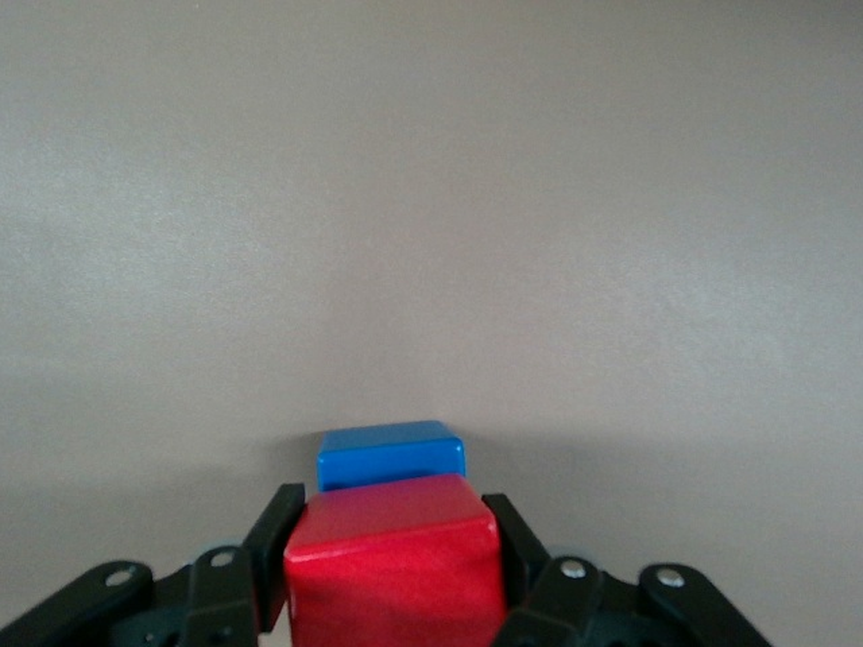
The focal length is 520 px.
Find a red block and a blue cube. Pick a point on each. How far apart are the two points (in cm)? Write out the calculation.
Red block: pixel (394, 562), depth ≈ 12.6 cm
Blue cube: pixel (406, 450), depth ≈ 17.5 cm
Difference across the image ≈ 1.6 cm
Depth difference = 17.5 - 12.6 = 4.9 cm
Straight-line distance = √(difference across the image² + depth difference²) = √(1.6² + 4.9²) = 5.2 cm
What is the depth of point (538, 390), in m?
0.23
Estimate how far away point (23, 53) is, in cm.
20.3
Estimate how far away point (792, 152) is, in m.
0.26
